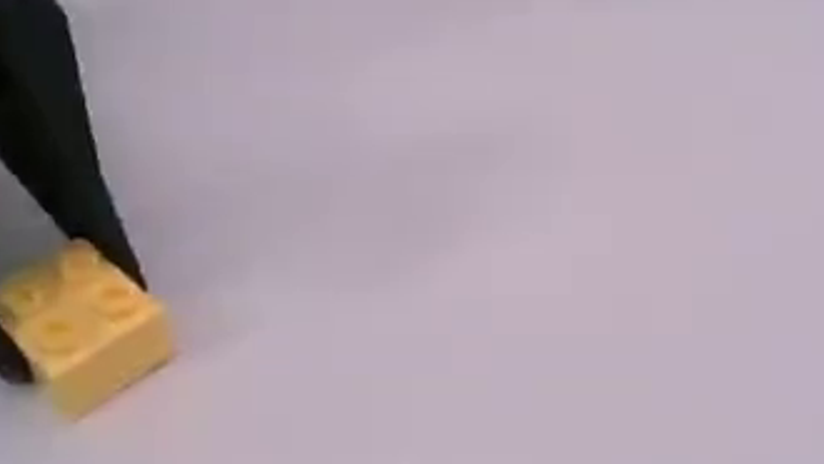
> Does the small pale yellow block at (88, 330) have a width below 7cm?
yes
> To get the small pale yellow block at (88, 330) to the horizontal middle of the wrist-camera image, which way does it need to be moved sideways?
right
